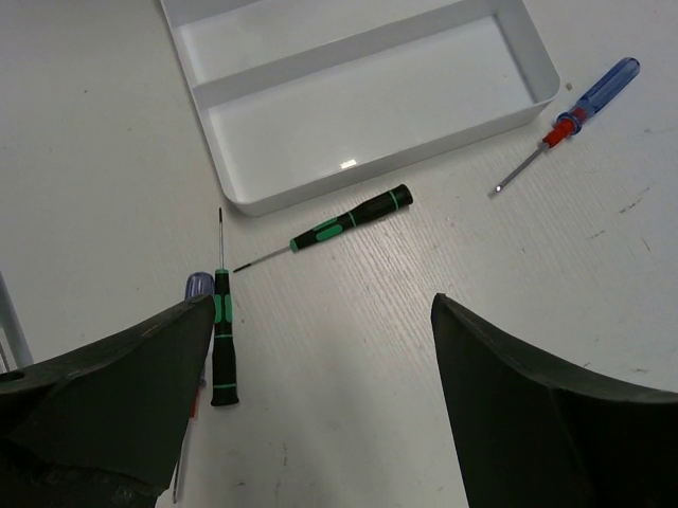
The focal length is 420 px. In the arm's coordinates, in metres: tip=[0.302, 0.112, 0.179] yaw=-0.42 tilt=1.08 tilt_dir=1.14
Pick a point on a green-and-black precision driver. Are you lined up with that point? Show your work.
Green-and-black precision driver: pixel (350, 222)
Going straight down, the gripper lands at: (325, 324)
Gap right in the image ≈ 0.017 m
Gap up in the image ≈ 0.077 m
Image right, in the arm's axes = (cos(yaw), sin(yaw)) = (cos(-0.42), sin(-0.42)) = (0.913, -0.408)
Image up, in the arm's axes = (-sin(yaw), cos(yaw)) = (0.408, 0.913)
Move = gap right × image right + gap up × image up = 0.017 × (0.913, -0.408) + 0.077 × (0.408, 0.913) = (0.047, 0.063) m
Goal = tip + move = (0.302, 0.112) + (0.047, 0.063) = (0.349, 0.175) m
Length of the move = √(0.047² + 0.063²) = 0.079 m
Lined up (within 0.02 m)? 0.079 ≥ 0.02, so no
